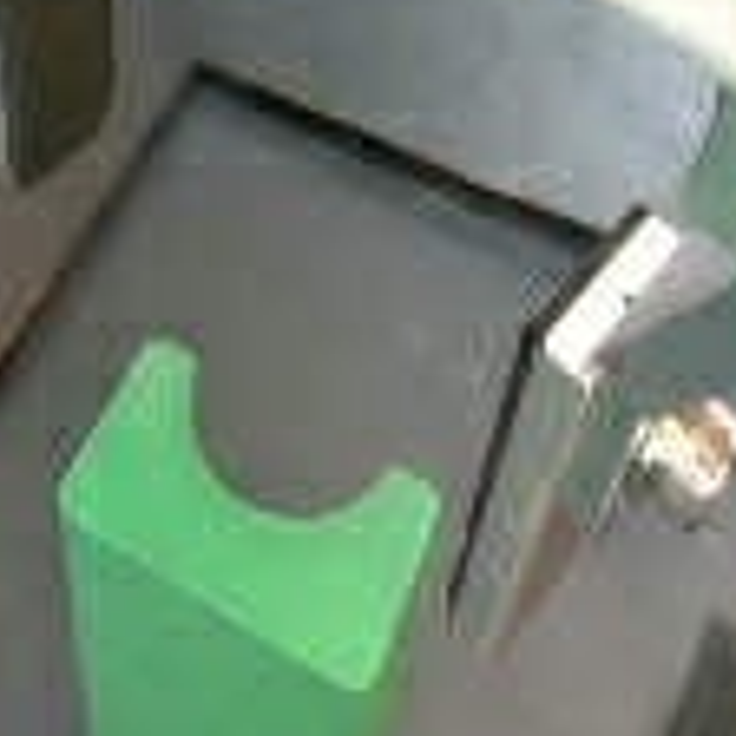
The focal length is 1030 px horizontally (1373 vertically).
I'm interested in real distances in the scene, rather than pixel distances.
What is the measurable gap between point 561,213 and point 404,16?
0.075 m

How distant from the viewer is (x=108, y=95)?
0.530 feet

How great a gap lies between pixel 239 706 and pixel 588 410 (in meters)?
0.089

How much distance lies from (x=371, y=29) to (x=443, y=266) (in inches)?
2.74

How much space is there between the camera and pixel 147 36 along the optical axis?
1.226ft

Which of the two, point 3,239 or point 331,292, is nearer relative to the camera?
point 3,239

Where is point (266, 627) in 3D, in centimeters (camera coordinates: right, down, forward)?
(-1.6, 3.1, 16.4)

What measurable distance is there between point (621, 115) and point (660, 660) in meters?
0.141

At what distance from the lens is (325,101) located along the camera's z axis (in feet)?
1.255

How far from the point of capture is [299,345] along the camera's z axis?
1.104ft

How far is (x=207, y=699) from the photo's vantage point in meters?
0.182

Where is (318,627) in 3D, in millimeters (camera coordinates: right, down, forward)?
(-8, 32, 166)

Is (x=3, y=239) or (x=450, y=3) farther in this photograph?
(x=450, y=3)

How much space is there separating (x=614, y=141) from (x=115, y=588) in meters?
0.241

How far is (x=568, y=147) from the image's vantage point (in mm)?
368

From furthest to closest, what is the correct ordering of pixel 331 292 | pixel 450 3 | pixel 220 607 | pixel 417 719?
pixel 450 3
pixel 331 292
pixel 417 719
pixel 220 607

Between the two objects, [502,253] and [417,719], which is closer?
[417,719]

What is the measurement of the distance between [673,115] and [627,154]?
0.016 meters

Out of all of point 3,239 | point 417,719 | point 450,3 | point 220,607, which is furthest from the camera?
point 450,3

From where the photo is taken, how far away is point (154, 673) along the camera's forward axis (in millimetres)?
186

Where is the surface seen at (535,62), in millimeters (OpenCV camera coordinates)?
(54, -75, 370)

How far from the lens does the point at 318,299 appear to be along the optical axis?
34.8 cm

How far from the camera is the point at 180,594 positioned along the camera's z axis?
0.551 ft
